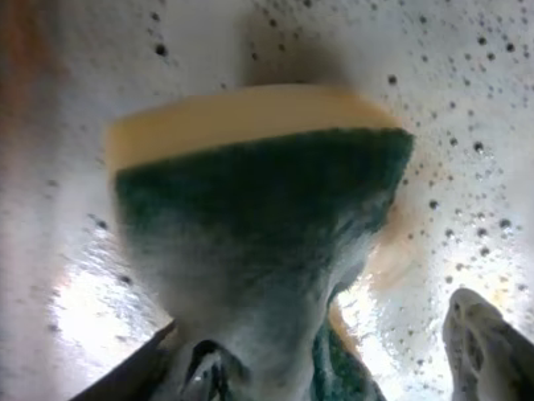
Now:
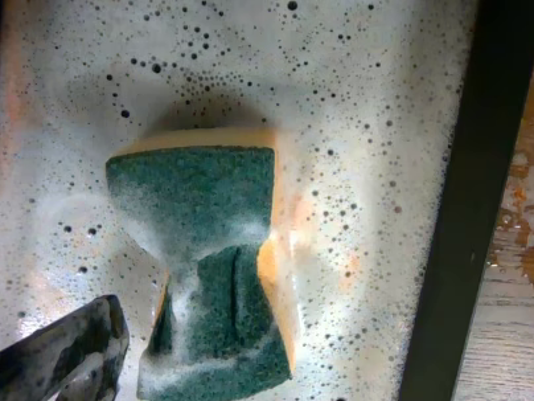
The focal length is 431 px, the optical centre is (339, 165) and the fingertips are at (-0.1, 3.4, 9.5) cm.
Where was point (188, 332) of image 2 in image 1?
out of view
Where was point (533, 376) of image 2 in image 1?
out of view
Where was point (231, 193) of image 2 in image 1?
[332, 216]
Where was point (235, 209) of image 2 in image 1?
[338, 239]
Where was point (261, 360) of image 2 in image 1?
out of view
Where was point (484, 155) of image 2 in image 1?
out of view
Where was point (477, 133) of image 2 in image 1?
out of view
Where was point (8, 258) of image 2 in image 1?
[28, 258]
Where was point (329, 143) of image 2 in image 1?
[481, 132]
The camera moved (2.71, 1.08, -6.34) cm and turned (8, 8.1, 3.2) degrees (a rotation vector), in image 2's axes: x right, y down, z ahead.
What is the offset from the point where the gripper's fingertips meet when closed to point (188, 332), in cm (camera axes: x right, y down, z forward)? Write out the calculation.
Match in image 1: out of view, so can't triangulate
Depth ≈ 14.6 cm
Right of the camera = (x - centre x) · depth / focal length = (188 - 339) · 14.6 / 431 = -5.1 cm
Down from the camera = (y - centre y) · depth / focal length = (332 - 165) · 14.6 / 431 = 5.7 cm
Offset = (right, down, depth) - fingertips = (-5.1, 5.7, 14.6) - (-0.1, 3.4, 9.5) = (-5.0, 2.3, 5.1) cm
Between the fingers? no
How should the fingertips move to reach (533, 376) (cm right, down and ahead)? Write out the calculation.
Match in image 1: out of view, so can't triangulate
Depth ≈ 20.7 cm
Right of the camera = (x - centre x) · depth / focal length = (533 - 339) · 20.7 / 431 = 9.3 cm
Down from the camera = (y - centre y) · depth / focal length = (376 - 165) · 20.7 / 431 = 10.1 cm
Offset = (right, down, depth) - fingertips = (9.3, 10.1, 20.7) - (-0.1, 3.4, 9.5) = (9.4, 6.7, 11.2) cm
Between the fingers? no
